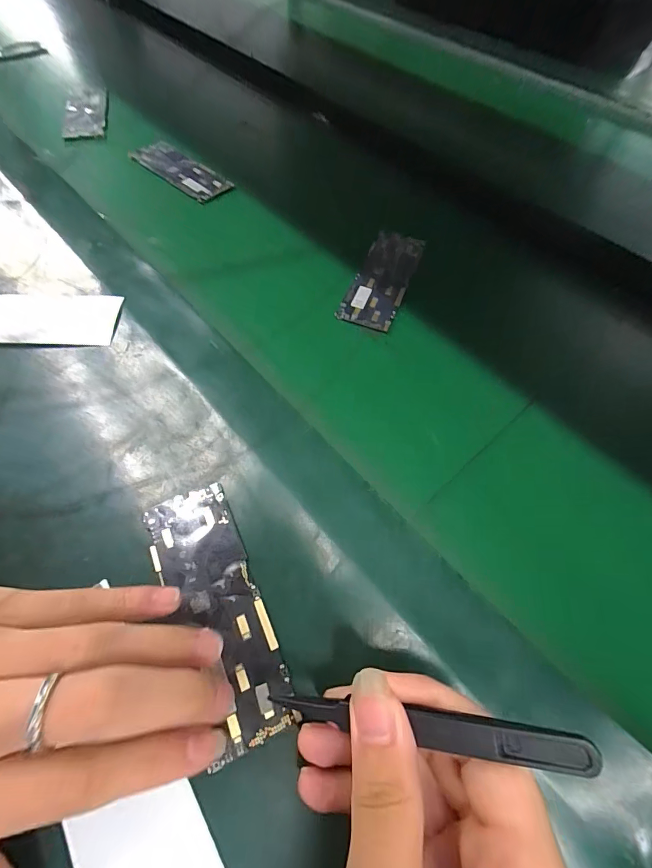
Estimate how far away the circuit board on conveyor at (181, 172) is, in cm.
39.1
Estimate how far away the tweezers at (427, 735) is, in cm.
13.0
